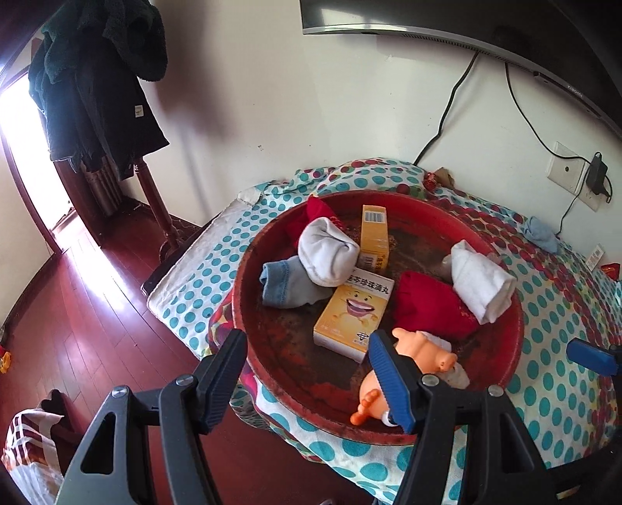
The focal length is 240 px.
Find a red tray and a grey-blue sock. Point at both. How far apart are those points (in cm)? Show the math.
Red tray: at (314, 381), depth: about 20.5 cm
Grey-blue sock: at (288, 286), depth: about 23.3 cm
Difference in the image plane: about 9.0 cm
Depth difference = 23.3 - 20.5 = 2.8 cm
Distance = sqrt(difference in the image plane^2 + depth difference^2) = sqrt(9.0^2 + 2.8^2) = 9.4 cm
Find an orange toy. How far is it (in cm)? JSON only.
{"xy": [430, 358], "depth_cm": 14.6}
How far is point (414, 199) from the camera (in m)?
0.33
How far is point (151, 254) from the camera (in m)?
1.29
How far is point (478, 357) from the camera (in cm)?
19.8
